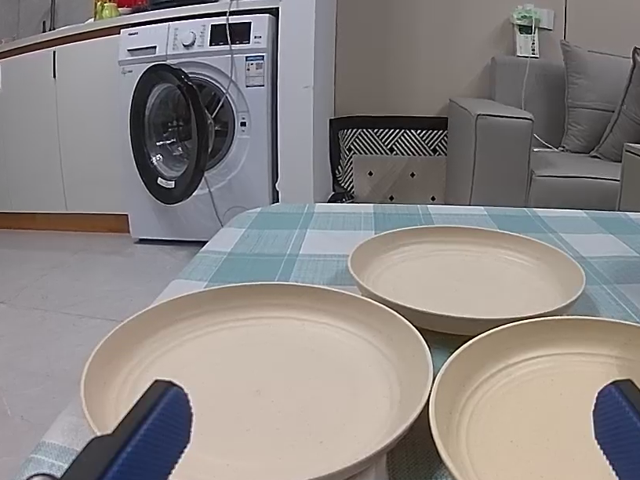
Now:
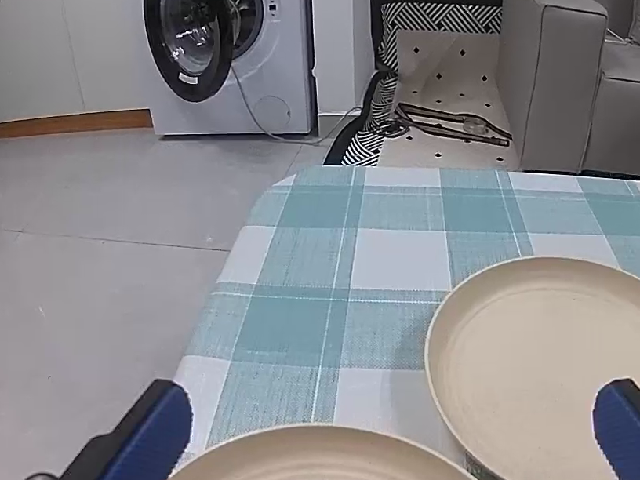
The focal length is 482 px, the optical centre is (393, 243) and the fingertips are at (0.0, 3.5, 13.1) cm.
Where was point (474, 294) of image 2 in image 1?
[391, 242]
